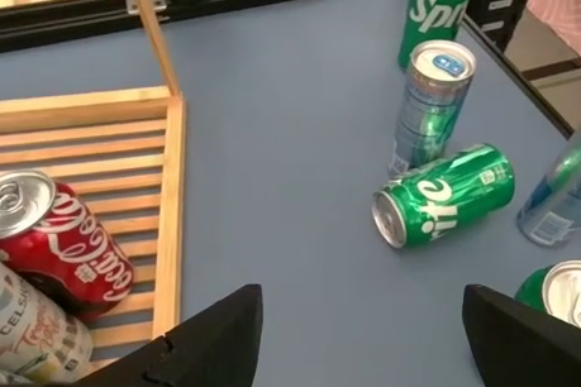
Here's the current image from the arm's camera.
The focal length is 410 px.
Direction check: does moving the Sprite can located at x=572, y=290 to the green can located at x=449, y=191 mean going left or right in the image? -> left
is the Sprite can located at x=572, y=290 closer to the camera than the green can located at x=449, y=191 or farther? one word please -> closer
From the camera's view, to reach the red Coca-Cola can located at x=27, y=219, which way must the Sprite can located at x=572, y=290 travel horizontally? -> left
Is the measured width of the green can located at x=449, y=191 below 8 centimetres? Write 1 for yes and 0 for no. -> 1
Up or down: where is the Sprite can located at x=572, y=290 in the image relative to the green can located at x=449, y=191? -> down
As the frame is displayed, does the red Coca-Cola can located at x=27, y=219 sit down or up from the Sprite can located at x=572, y=290? -> up
